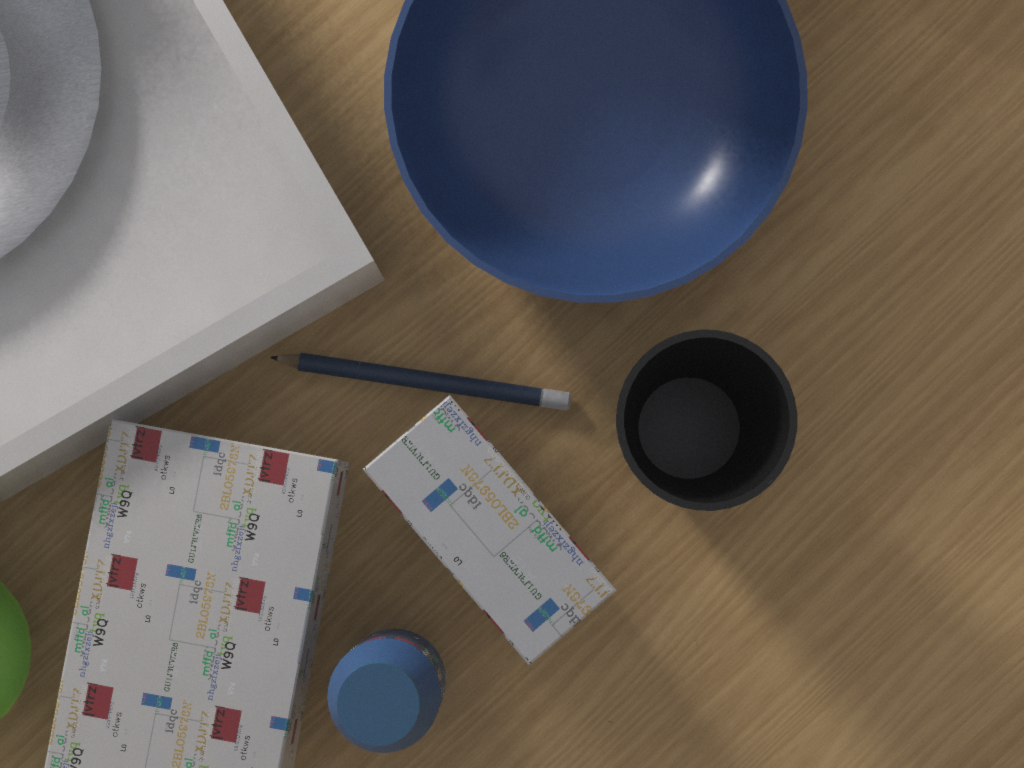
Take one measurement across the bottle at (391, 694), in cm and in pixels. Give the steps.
Real size ≈ 4.2 cm
Opposite edges: (349, 651), (427, 730)
Apparent size = sqrt((427 - 349)^2 + (730 - 651)^2) = 111 px
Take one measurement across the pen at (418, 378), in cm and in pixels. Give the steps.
Real size ≈ 12.6 cm
Opposite edges: (270, 357), (570, 401)
Apparent size = sqrt((570 - 270)^2 + (401 - 357)^2) = 303 px
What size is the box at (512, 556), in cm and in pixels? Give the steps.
Real size ≈ 8.7 cm
Opposite edges: (406, 432), (572, 627)
Apparent size = sqrt((572 - 406)^2 + (627 - 432)^2) = 256 px
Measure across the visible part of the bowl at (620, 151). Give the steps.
Real size ≈ 16.2 cm
Opposite edges: (392, 151), (798, 151)
Apparent size = 798 - 392 = 406 px
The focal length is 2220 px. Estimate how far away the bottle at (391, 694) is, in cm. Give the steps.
Distance from the camera = focal length * real size / apparent size = 2220 * 4.2 / 111 = 84.0 cm
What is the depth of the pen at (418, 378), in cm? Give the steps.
Distance from the camera = focal length * real size / apparent size = 2220 * 12.6 / 303 = 92.3 cm
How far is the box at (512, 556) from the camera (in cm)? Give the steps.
Distance from the camera = focal length * real size / apparent size = 2220 * 8.7 / 256 = 75.4 cm
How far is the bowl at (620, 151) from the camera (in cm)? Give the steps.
Distance from the camera = focal length * real size / apparent size = 2220 * 16.2 / 406 = 88.6 cm
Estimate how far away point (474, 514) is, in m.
0.754
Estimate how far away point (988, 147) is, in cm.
93.5
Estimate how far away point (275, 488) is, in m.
0.863
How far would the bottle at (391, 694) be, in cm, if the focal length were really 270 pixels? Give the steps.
Distance from the camera = focal length * real size / apparent size = 270 * 4.2 / 111 = 10.2 cm
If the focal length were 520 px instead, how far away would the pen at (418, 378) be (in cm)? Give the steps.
Distance from the camera = focal length * real size / apparent size = 520 * 12.6 / 303 = 21.6 cm
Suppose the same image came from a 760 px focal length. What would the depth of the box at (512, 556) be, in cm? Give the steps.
Distance from the camera = focal length * real size / apparent size = 760 * 8.7 / 256 = 25.8 cm
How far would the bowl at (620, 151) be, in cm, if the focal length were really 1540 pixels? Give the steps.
Distance from the camera = focal length * real size / apparent size = 1540 * 16.2 / 406 = 61.4 cm
